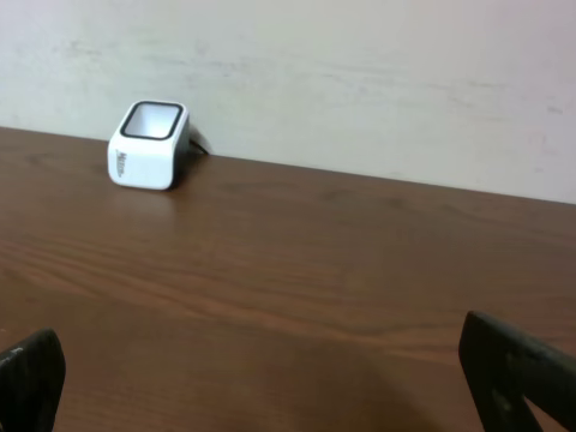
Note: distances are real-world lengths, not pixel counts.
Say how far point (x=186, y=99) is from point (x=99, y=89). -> 5.7 in
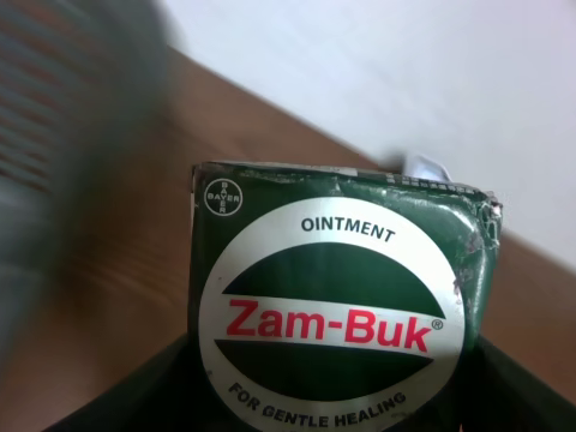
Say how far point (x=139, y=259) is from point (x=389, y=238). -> 15.6 in
